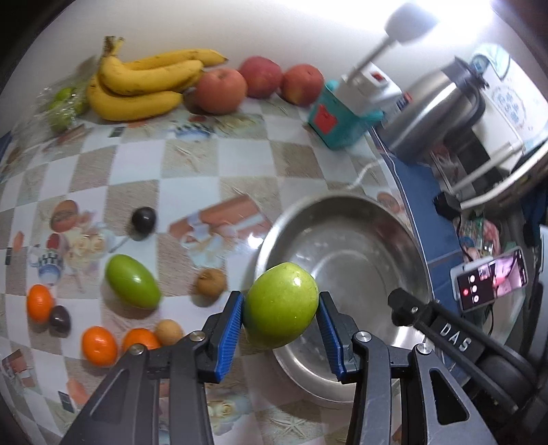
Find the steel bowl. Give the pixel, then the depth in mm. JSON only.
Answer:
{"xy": [360, 246], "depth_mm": 248}

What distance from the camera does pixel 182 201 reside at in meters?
0.20

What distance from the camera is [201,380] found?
0.06 m

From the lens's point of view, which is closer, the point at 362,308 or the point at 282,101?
the point at 362,308

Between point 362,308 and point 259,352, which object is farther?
point 362,308

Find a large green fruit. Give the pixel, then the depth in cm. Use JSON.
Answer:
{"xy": [281, 301], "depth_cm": 9.8}

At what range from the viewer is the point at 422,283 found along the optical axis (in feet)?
0.76

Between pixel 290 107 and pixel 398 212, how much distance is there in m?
0.25

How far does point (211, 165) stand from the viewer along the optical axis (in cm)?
22.0

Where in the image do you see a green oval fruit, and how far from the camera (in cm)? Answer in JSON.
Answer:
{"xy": [132, 286], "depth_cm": 13.3}

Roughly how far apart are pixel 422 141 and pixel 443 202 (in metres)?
0.13

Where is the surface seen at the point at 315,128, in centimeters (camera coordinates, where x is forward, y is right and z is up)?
(29.2, 5.9, 17.6)

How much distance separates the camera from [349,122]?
23.9 centimetres

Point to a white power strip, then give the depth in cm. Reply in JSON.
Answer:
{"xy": [370, 91], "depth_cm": 17.4}

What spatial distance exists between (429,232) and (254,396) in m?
0.38

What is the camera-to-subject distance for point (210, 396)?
146mm

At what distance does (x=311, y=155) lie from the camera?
0.27 m

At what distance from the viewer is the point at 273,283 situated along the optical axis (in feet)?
0.34

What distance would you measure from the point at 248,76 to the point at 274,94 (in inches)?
2.95

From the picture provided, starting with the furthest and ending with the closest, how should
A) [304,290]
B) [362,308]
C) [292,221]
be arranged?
1. [362,308]
2. [292,221]
3. [304,290]

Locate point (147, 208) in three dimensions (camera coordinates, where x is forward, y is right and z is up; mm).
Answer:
(168, -122, 30)
